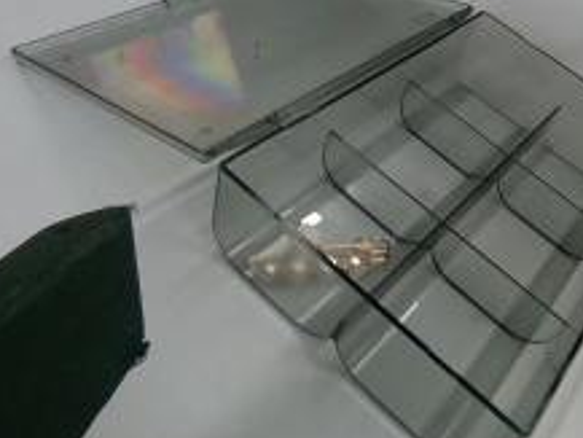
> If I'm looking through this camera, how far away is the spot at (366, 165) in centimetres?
23.4 cm.
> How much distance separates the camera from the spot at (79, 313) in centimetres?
7.7 cm.
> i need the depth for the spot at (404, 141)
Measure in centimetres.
27.9 cm.
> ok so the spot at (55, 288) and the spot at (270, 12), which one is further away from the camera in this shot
The spot at (270, 12).
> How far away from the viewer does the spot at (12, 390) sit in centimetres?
6.6 cm.
